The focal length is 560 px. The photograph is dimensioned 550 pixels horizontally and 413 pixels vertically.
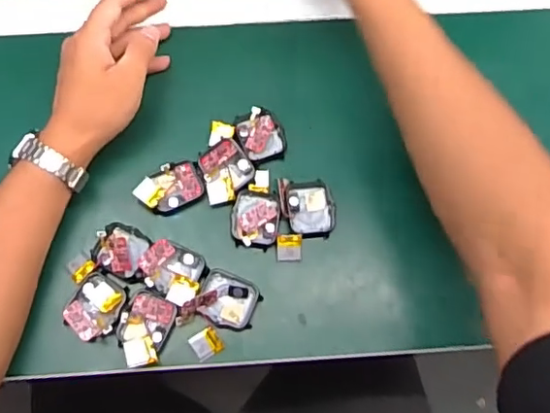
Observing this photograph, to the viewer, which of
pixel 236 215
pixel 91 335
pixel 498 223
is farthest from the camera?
pixel 236 215

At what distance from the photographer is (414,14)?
0.406 metres

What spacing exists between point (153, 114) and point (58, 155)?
4.17 inches

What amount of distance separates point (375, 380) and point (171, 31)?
496 millimetres

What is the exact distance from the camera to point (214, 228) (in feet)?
1.485

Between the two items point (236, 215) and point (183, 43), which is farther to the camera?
point (183, 43)

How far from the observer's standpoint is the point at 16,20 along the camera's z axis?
1.654 feet

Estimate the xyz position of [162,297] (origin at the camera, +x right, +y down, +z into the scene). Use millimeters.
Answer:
(-85, 69, 422)

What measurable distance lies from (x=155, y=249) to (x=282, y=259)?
3.95 inches

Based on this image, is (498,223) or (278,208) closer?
(498,223)

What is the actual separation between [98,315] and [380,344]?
0.213 metres

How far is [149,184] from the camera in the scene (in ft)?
1.449

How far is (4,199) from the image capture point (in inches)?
14.88

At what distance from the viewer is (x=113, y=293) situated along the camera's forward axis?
1.378 ft

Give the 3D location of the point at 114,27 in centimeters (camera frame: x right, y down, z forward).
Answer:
(-12.5, -14.0, 42.7)

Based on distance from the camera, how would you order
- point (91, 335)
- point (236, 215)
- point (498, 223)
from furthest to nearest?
point (236, 215)
point (91, 335)
point (498, 223)

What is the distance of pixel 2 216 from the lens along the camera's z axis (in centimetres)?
37.2

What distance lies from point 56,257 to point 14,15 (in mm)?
249

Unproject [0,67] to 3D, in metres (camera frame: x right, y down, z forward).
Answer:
(-0.248, -0.126, 0.483)

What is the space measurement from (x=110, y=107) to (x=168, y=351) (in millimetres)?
188

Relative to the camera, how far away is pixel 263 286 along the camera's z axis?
1.446 ft

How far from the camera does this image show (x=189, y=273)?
43.5cm

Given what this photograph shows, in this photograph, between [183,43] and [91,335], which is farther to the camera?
[183,43]
